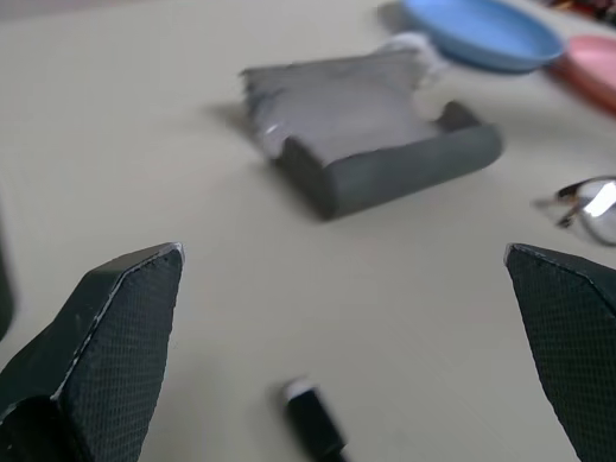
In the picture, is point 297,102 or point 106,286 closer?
point 106,286

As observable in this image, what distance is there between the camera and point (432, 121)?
0.362m

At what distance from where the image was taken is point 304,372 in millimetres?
189

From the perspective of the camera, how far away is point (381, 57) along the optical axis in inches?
13.59

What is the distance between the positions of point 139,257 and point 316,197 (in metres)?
0.180

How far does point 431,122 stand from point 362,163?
5.26 inches

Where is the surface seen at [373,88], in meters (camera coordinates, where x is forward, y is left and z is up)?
(0.350, -0.049, 0.107)

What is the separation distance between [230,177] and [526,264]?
0.200 m

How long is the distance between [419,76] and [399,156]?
0.165m

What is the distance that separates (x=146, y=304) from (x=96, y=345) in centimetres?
1.7

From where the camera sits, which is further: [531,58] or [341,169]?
[531,58]

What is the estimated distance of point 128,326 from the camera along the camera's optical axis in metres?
0.073

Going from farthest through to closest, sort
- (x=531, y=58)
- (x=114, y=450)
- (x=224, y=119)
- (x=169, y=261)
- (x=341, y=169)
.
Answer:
(x=531, y=58) > (x=224, y=119) > (x=341, y=169) > (x=169, y=261) > (x=114, y=450)

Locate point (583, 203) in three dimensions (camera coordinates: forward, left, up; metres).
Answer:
(0.325, -0.192, 0.019)

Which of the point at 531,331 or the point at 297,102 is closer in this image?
the point at 531,331

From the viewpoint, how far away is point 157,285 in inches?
3.39

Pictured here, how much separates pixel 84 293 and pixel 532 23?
24.77 inches

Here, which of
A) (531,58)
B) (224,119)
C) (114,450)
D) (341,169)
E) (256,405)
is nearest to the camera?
(114,450)

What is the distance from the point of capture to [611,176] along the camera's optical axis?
36.0cm

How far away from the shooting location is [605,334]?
7.0cm

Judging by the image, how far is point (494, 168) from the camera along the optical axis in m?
0.338

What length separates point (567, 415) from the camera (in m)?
0.080

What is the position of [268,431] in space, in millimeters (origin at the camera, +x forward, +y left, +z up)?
(169, 14, -72)
